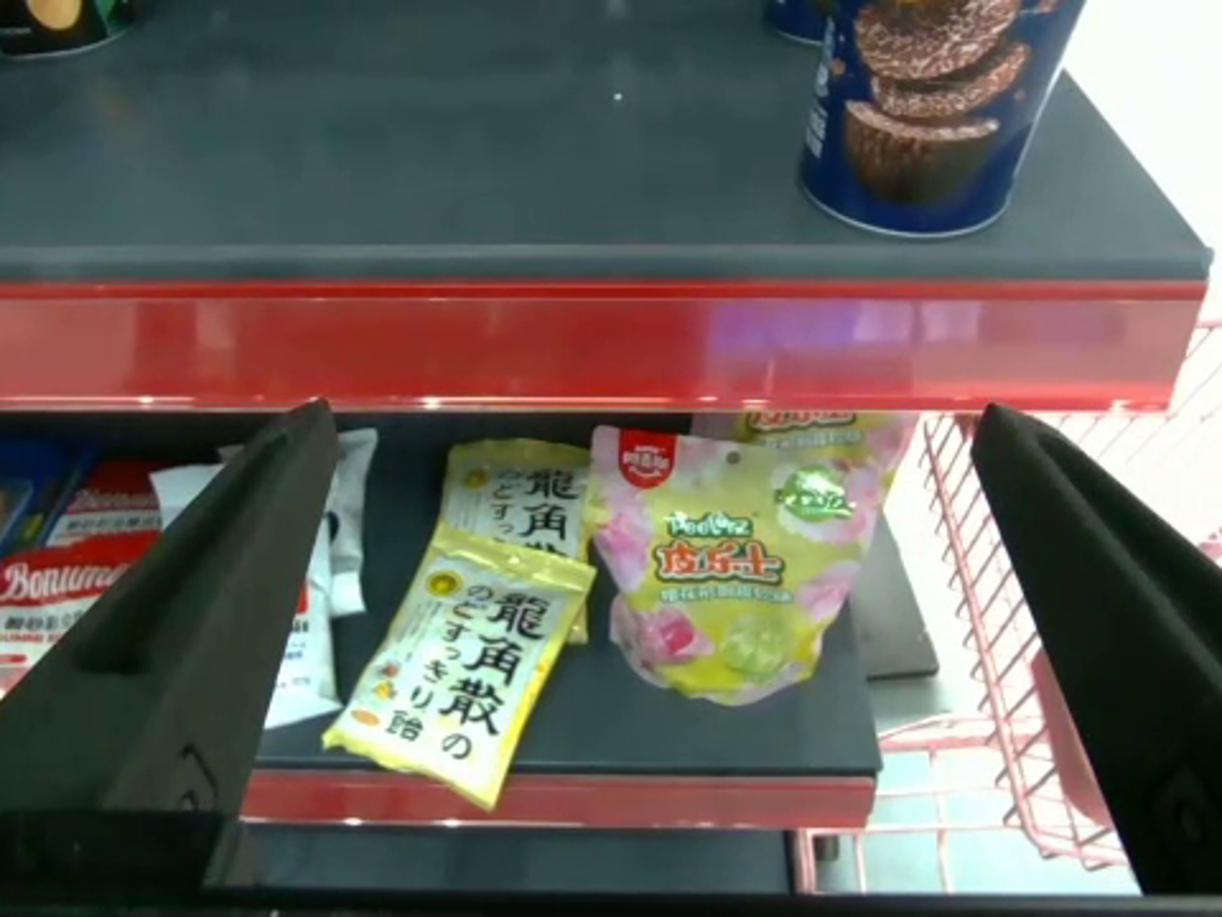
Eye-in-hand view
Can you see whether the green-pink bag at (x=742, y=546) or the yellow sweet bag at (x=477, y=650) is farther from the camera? the yellow sweet bag
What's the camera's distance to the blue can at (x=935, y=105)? about 21.8 cm
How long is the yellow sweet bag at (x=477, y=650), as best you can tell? about 18.0 cm
